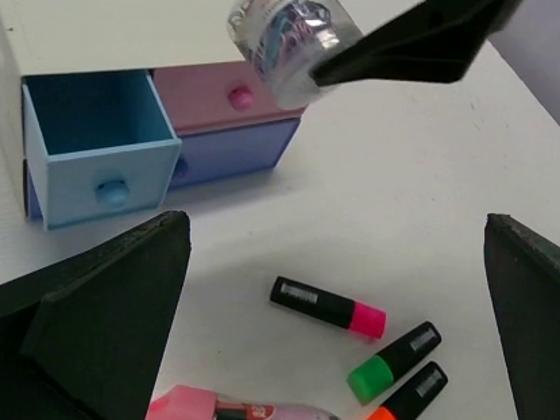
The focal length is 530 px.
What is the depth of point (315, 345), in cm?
44.9
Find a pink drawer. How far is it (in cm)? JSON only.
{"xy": [211, 96], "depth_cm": 39.9}
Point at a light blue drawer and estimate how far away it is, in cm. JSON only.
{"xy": [118, 164], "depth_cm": 31.1}
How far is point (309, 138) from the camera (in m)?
0.59
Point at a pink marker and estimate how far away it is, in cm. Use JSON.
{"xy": [338, 309], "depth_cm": 46.1}
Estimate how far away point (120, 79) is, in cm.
37.4
